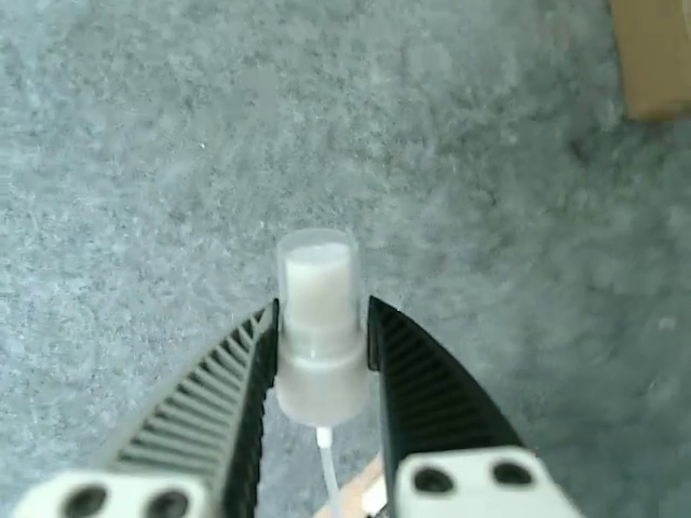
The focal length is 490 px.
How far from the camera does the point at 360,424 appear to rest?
254mm

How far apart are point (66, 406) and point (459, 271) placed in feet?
0.749

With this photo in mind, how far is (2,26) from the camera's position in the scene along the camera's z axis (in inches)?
9.25

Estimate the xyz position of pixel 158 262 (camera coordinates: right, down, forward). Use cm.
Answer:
(-9.5, 0.0, 25.0)

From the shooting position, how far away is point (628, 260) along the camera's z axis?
0.742 ft

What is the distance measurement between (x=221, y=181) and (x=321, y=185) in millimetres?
49

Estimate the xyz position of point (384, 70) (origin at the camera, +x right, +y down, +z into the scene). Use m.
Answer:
(0.018, -0.086, 0.219)

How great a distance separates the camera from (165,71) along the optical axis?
0.755 ft

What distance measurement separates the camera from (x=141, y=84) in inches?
9.15

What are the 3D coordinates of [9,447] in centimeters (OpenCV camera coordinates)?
(-19.7, 10.9, 28.6)

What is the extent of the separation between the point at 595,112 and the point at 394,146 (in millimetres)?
88

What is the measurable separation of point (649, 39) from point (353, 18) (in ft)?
0.409

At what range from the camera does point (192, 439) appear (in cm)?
8.6

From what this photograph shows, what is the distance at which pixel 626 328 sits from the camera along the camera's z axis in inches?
9.17

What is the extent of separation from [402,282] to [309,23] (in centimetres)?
12.6

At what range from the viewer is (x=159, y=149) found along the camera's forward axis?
23.8 centimetres

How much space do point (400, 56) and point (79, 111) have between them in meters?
0.156

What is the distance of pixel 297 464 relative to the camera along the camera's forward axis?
0.263 metres
